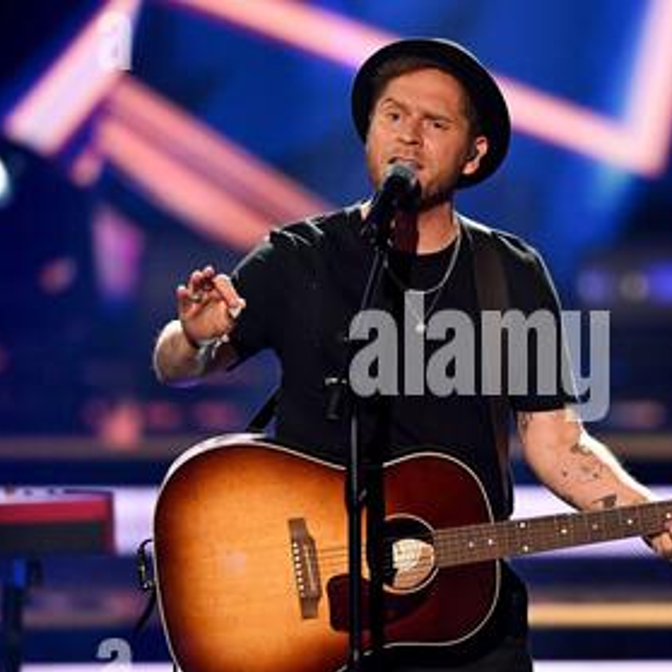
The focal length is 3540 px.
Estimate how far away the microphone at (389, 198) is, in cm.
657.4
